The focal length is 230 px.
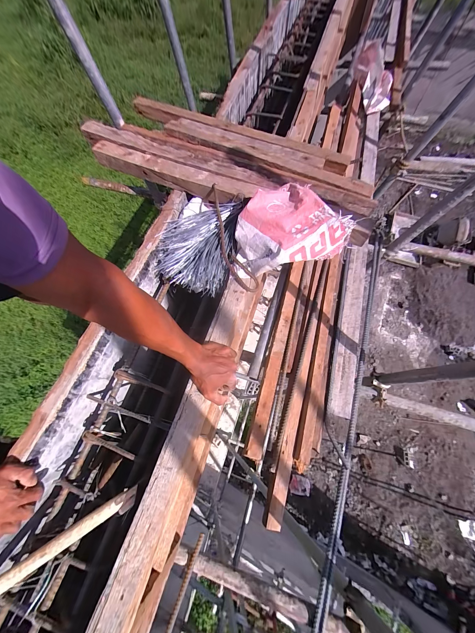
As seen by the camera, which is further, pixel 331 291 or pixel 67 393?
pixel 331 291

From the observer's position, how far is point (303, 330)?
919 millimetres

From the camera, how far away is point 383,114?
153.0 centimetres

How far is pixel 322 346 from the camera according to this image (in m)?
0.895

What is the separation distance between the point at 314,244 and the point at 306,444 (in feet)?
2.084

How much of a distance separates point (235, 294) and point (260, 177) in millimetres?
364

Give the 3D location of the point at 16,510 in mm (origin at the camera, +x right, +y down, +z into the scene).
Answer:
(-405, 358, 401)

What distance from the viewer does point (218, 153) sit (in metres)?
0.733

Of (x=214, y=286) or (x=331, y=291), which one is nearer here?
(x=214, y=286)

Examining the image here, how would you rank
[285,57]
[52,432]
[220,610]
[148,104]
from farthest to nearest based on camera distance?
[220,610] > [285,57] > [148,104] > [52,432]

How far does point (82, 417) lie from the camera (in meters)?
0.561

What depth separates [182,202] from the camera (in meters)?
0.724

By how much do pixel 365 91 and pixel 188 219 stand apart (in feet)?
4.814

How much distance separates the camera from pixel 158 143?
2.542ft

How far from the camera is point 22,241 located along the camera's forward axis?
0.207 meters

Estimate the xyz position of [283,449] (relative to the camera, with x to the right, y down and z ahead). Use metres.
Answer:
(0.155, 0.446, 0.751)

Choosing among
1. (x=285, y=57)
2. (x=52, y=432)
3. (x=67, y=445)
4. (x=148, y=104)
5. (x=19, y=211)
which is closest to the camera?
(x=19, y=211)

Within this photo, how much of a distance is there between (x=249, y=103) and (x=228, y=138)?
58.1 cm

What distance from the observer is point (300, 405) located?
82.1 cm

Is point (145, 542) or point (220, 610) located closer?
point (145, 542)

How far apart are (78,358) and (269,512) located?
721mm

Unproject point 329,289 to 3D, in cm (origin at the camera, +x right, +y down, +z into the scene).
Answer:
(40.1, -11.4, 101.9)

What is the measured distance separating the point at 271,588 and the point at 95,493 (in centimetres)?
63.7
